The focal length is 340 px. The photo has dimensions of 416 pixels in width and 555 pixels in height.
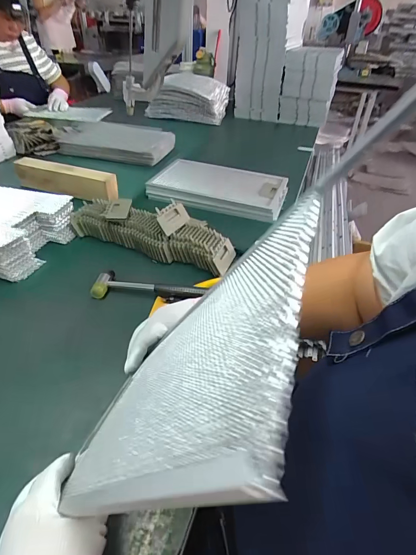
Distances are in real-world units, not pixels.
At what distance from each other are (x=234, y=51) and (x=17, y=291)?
4.770 ft

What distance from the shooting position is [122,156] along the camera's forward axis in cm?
102.0

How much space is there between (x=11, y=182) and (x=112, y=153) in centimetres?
32.0

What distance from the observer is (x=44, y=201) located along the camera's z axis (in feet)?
2.40

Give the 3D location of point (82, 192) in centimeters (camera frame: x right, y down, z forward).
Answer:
(-31.1, -21.1, 83.2)

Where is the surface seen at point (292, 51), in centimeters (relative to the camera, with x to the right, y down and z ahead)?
(35.6, -95.0, 141.3)

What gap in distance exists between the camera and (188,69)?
4.665 ft

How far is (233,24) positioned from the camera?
140.3 centimetres

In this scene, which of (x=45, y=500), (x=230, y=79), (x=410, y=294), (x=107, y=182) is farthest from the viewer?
(x=230, y=79)

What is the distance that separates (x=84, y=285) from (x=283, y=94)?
124.2 cm

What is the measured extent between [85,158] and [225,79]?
931mm

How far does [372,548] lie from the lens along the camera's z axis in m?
0.17

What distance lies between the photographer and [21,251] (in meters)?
0.60

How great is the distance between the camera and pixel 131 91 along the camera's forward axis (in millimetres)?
468

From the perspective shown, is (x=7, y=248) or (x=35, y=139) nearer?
(x=7, y=248)

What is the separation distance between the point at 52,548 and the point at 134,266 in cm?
47.8

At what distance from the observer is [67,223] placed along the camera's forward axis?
69.2 centimetres

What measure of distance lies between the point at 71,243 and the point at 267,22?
3.622ft

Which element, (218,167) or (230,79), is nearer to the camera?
(218,167)

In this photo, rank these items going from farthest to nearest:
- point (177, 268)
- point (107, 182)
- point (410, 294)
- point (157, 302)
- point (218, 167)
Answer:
point (218, 167), point (107, 182), point (177, 268), point (157, 302), point (410, 294)

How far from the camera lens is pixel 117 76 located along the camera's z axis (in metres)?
1.56

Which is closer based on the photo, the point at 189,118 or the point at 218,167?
the point at 218,167

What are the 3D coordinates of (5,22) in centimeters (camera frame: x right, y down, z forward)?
(-79.1, -99.6, 131.3)
